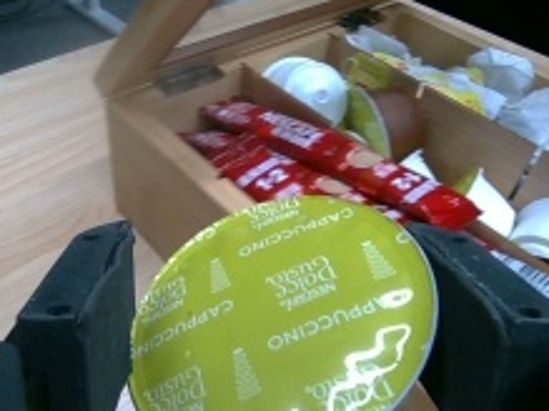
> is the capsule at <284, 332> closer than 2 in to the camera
no
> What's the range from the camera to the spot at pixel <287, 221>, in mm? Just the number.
87
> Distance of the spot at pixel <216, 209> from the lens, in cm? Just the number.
22.2
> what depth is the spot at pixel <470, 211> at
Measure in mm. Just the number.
221
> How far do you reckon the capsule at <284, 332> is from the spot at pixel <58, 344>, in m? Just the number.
0.029
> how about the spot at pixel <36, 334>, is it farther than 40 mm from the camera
yes
